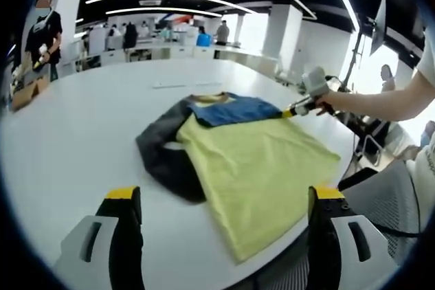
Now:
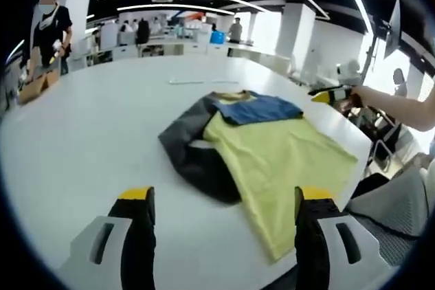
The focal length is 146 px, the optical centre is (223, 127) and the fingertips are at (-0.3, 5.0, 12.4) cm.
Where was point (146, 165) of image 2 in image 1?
[122, 168]
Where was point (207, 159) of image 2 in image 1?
[177, 160]
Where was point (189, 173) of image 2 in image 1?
[160, 173]
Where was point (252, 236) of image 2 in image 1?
[216, 237]
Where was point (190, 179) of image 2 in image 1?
[160, 179]
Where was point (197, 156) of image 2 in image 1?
[168, 157]
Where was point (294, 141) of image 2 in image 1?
[270, 141]
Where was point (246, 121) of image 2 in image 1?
[220, 123]
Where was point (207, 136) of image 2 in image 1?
[179, 138]
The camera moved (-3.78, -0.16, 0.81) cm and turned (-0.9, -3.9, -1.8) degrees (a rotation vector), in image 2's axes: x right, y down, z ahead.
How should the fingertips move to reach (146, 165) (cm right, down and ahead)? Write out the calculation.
Same point in image 1: (122, 168)
Lens distortion: too large to triangulate
Depth by eye ~ 21.2 cm
Right of the camera ~ -12.8 cm
Down from the camera ~ 6.4 cm
From the fingertips = (right, down, depth) - fingertips = (-12.8, 6.4, 21.2) - (-0.3, 5.0, 12.4) = (-12.5, 1.4, 8.8) cm
Between the fingers? no
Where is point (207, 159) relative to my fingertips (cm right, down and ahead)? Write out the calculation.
Same point in image 1: (177, 160)
Lens distortion: too large to triangulate
Depth by eye ~ 22.8 cm
Right of the camera = (x - centre x) * depth / focal length = (207 - 223) * 22.8 / 146 = -2.5 cm
Down from the camera = (y - centre y) * depth / focal length = (159 - 127) * 22.8 / 146 = 5.0 cm
From the fingertips = (right, down, depth) - fingertips = (-2.5, 5.0, 22.8) - (-0.3, 5.0, 12.4) = (-2.2, 0.0, 10.4) cm
Between the fingers? no
